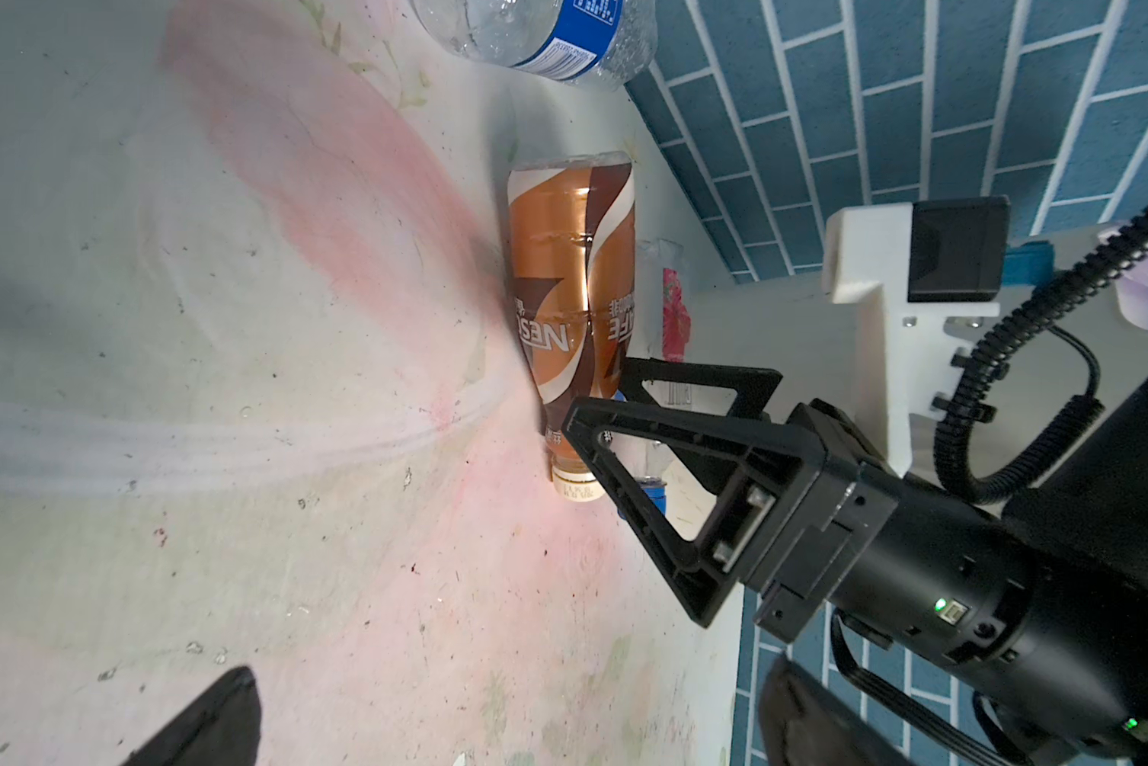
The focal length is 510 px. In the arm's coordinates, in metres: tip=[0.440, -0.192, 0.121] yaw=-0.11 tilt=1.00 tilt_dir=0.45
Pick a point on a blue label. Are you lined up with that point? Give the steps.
Blue label: at (575, 46)
Spot straight below the gripper: (219, 564)
Gap right in the image ≈ 0.126 m
Gap up in the image ≈ 0.192 m
Image right, in the arm's axes = (cos(yaw), sin(yaw)) = (cos(-0.11), sin(-0.11)) = (0.994, -0.110)
Image up, in the arm's axes = (-sin(yaw), cos(yaw)) = (0.110, 0.994)
Move = gap right × image right + gap up × image up = 0.126 × (0.994, -0.110) + 0.192 × (0.110, 0.994) = (0.146, 0.177) m
Target = tip + move = (0.440, -0.192) + (0.146, 0.177) = (0.586, -0.015) m
Distance to move = √(0.146² + 0.177²) = 0.229 m
Lined up (within 0.02 m)? 0.229 ≥ 0.02, so no
